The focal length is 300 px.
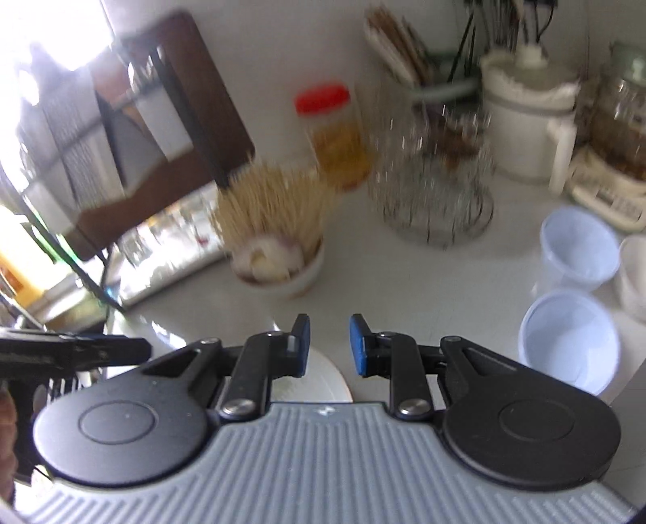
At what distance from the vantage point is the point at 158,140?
1.048 ft

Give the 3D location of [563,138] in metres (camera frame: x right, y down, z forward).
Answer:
(0.319, -0.144, 0.284)

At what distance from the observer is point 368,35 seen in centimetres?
35.9

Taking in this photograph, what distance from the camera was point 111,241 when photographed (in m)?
0.439

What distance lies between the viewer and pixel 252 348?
84mm

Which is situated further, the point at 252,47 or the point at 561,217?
the point at 252,47

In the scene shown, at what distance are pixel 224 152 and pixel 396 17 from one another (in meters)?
0.394

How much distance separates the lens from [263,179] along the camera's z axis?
363 mm

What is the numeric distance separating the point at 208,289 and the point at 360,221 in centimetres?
25.4

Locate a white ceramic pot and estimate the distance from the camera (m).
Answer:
(525,117), 0.329 m

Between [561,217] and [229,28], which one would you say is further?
[229,28]

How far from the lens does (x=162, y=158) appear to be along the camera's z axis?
355 millimetres

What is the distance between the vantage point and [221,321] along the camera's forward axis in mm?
381

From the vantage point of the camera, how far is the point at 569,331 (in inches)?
9.28

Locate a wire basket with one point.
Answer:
[432,190]

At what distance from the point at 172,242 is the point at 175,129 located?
0.231 metres

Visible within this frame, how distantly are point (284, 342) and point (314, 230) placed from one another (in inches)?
9.88

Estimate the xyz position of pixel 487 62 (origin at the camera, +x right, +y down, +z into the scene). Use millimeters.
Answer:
(266, -302, 366)

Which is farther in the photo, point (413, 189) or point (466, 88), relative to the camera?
point (466, 88)
